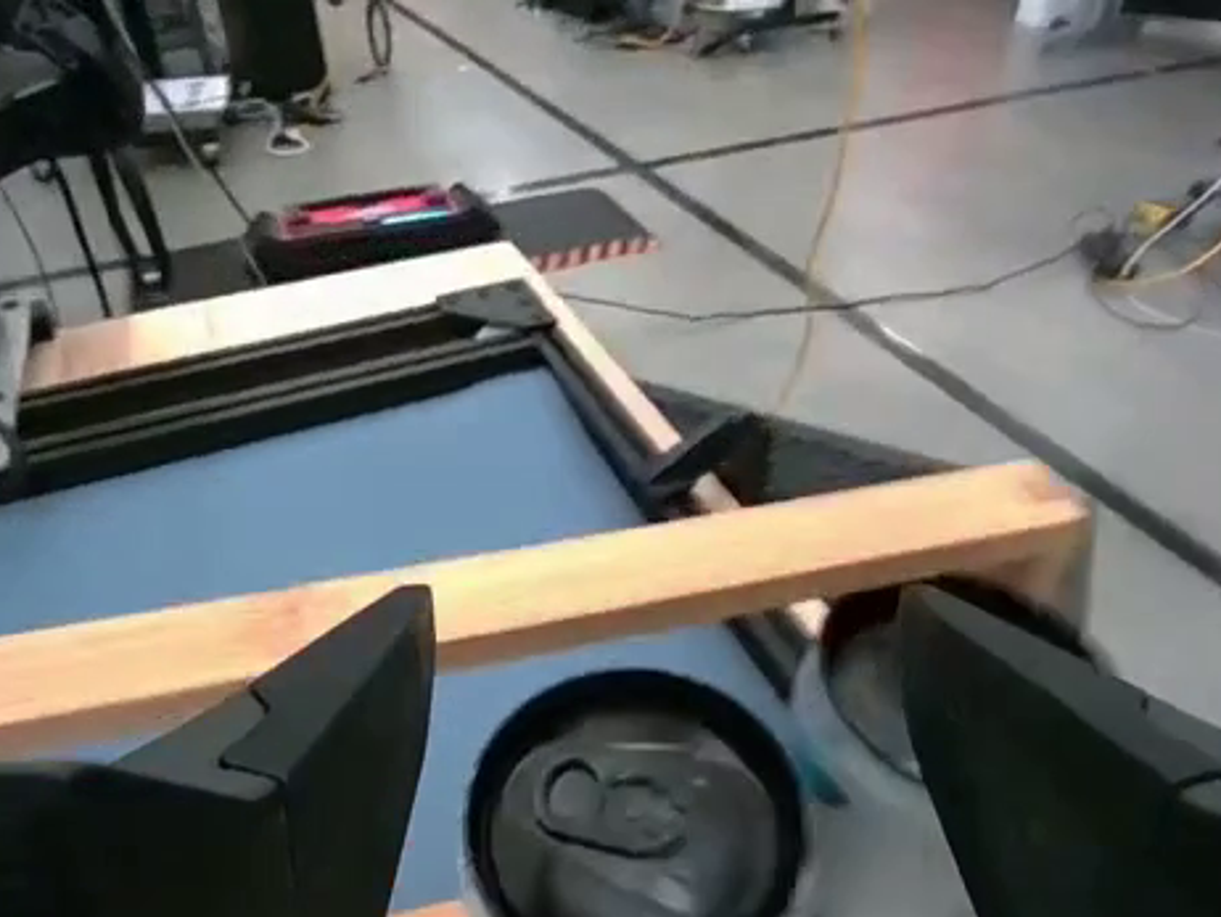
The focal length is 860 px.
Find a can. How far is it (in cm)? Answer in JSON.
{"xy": [640, 836], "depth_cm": 13.1}
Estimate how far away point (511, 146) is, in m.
2.93
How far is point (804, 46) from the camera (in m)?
3.86
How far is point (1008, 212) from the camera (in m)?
2.59
